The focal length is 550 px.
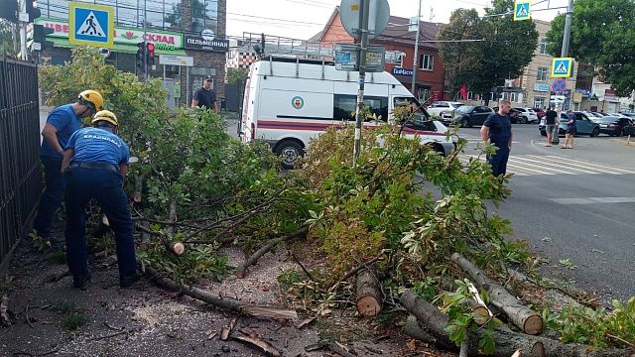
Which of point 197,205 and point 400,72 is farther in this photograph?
point 400,72

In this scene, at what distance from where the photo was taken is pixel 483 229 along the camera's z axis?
16.7 feet

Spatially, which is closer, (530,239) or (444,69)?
(530,239)

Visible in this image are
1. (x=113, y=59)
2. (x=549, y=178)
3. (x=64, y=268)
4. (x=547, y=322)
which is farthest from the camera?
(x=113, y=59)

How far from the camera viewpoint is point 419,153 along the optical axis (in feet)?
19.9

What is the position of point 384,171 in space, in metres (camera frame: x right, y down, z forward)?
(0.74, -0.08, 6.06)

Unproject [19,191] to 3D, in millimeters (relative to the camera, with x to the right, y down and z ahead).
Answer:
(-3240, 146, 5934)

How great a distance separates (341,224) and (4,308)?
2.84m

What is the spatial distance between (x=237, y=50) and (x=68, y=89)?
21135mm

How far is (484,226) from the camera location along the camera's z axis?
203 inches

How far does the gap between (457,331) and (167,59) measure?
2927 cm

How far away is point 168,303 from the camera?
15.4ft

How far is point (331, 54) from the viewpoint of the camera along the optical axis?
16875 millimetres

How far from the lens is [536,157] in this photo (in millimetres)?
19469

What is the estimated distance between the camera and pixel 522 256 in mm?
5559

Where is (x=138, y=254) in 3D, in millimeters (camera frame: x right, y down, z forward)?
(-1721, 729, 5246)

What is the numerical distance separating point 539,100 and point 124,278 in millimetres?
62517

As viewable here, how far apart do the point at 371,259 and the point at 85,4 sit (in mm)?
7499

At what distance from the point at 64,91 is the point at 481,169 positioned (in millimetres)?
6048

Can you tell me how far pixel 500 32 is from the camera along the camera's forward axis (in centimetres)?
4475

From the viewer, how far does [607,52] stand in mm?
34000

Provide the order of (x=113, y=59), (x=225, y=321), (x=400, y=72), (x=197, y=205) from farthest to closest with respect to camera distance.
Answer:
1. (x=400, y=72)
2. (x=113, y=59)
3. (x=197, y=205)
4. (x=225, y=321)
